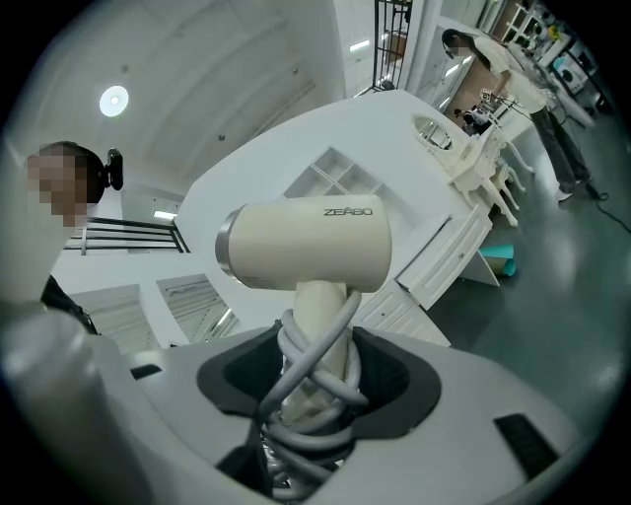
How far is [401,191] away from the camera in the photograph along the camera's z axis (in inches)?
45.48

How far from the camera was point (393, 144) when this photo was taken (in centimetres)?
114.0

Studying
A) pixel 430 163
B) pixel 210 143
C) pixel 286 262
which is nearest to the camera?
pixel 286 262

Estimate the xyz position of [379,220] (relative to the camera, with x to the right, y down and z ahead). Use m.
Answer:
(0.038, -0.019, 0.090)

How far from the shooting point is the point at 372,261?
0.091 metres

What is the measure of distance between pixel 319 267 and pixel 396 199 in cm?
129.9

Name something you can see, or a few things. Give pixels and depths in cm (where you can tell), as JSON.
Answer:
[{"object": "grey cord", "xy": [313, 380]}, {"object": "cream barrel", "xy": [305, 248], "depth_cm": 9.1}]

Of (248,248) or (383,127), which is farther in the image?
(383,127)

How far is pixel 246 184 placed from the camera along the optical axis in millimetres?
1367

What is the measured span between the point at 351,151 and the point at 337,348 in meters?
1.484

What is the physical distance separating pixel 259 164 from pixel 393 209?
4.533ft

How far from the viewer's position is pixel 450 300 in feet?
3.407

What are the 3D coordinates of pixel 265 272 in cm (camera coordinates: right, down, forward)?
(-3.6, 1.5, 9.6)

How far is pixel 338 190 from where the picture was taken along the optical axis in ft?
3.741

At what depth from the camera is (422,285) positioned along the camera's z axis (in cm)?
57.4

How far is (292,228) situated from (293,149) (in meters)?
1.527

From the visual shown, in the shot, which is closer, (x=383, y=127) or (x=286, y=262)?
(x=286, y=262)

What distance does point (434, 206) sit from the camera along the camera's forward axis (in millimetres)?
1126
